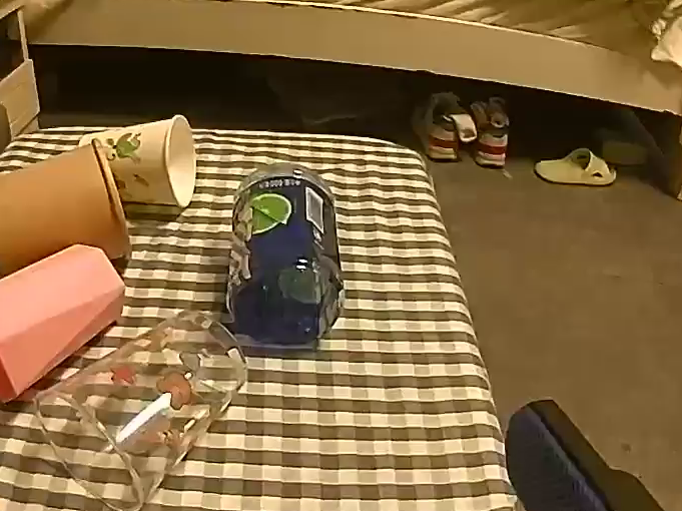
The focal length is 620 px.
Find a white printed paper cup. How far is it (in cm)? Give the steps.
Location: (152, 160)
Edges: (139, 126), (159, 213)
Apparent size = √((159 − 139)² + (213 − 126)²) = 89 px
Actual size ≈ 6.8 cm
Distance from the camera = focal length × actual size ÷ apparent size = 620 × 6.8 ÷ 89 = 47.4 cm
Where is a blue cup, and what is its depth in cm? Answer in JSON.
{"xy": [282, 259], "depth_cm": 35.0}
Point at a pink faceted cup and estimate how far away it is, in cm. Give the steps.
Location: (38, 318)
Edges: (17, 269), (65, 362)
Apparent size = √((65 − 17)² + (362 − 269)²) = 105 px
Actual size ≈ 5.9 cm
Distance from the camera = focal length × actual size ÷ apparent size = 620 × 5.9 ÷ 105 = 34.8 cm
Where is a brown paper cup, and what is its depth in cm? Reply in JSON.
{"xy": [52, 203], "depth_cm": 37.6}
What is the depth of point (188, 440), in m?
0.319
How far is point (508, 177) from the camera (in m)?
1.489
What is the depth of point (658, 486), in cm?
77.3
